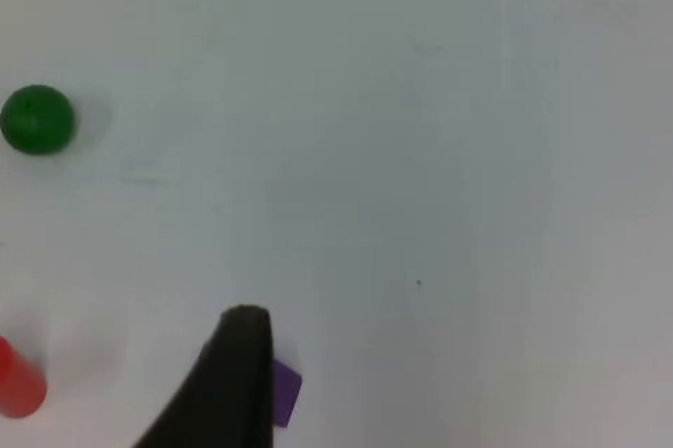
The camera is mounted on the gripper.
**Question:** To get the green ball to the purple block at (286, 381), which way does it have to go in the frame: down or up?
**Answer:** down

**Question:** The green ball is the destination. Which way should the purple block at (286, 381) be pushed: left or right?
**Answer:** left

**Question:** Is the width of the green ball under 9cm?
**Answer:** yes

